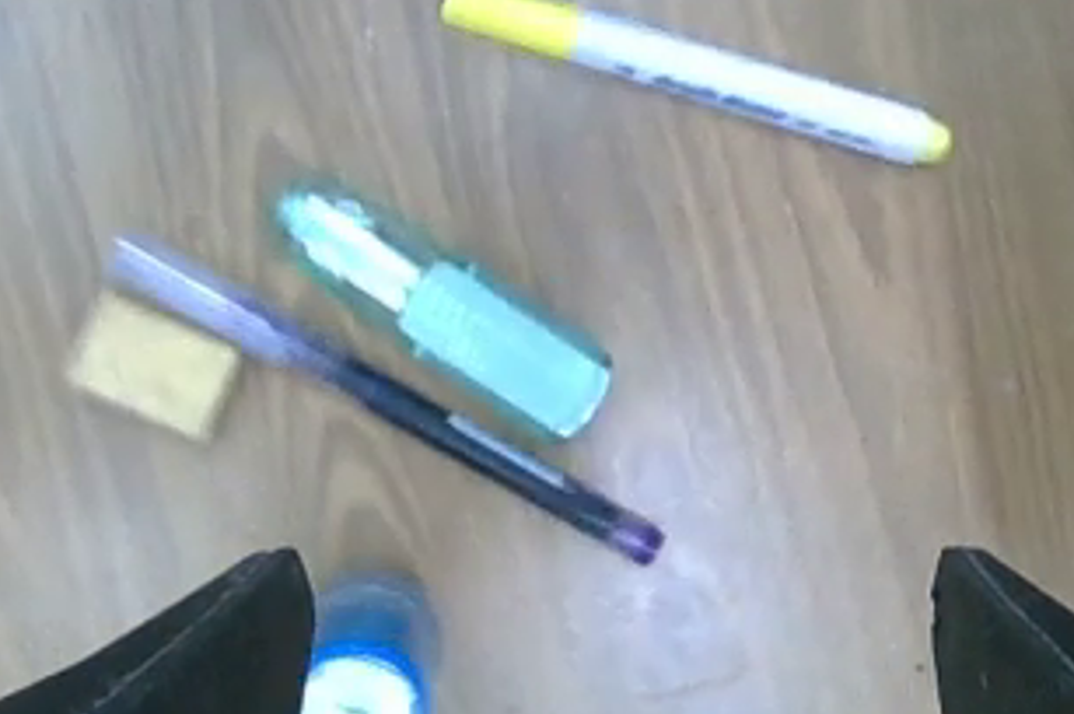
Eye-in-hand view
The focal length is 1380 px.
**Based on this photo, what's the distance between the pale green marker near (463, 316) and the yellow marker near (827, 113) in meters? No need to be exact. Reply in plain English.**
The straight-line distance between the pale green marker near (463, 316) and the yellow marker near (827, 113) is 0.10 m.

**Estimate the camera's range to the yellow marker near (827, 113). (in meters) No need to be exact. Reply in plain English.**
The yellow marker near (827, 113) lies at roughly 0.33 m from the camera.

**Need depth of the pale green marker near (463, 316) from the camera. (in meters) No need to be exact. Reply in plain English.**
In camera coordinates, the pale green marker near (463, 316) has a depth of 0.31 m.

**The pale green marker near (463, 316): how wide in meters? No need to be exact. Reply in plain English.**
The pale green marker near (463, 316) measures 0.02 m across.

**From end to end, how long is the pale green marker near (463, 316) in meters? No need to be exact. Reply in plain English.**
The maximum extent of the pale green marker near (463, 316) is roughly 0.08 m.

